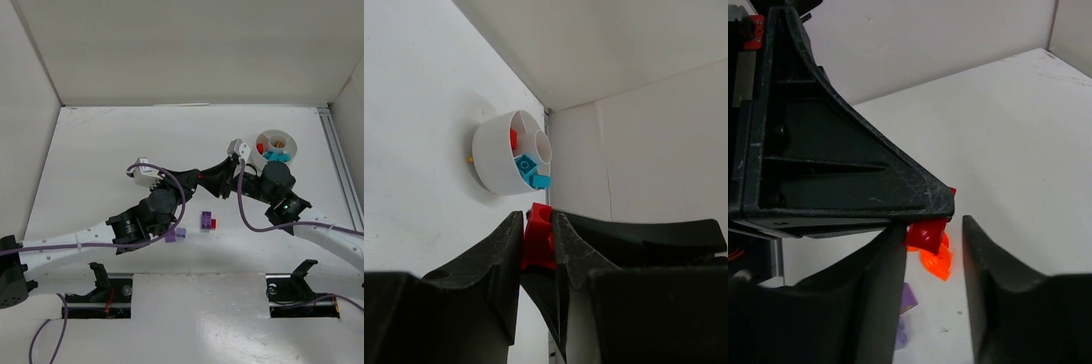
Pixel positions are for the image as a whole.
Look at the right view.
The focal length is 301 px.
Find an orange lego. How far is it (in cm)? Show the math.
Location: (940, 262)
Endpoints: (926, 269), (951, 252)
Apparent size = √((951 - 926)² + (269 - 252)²) = 30 px
True size ≈ 4.1 cm
Distance from the camera = focal length · true size / apparent size = 301 · 4.1 / 30 = 41.1 cm
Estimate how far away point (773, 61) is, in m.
0.131
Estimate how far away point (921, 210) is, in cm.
13.2
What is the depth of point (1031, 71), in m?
0.719
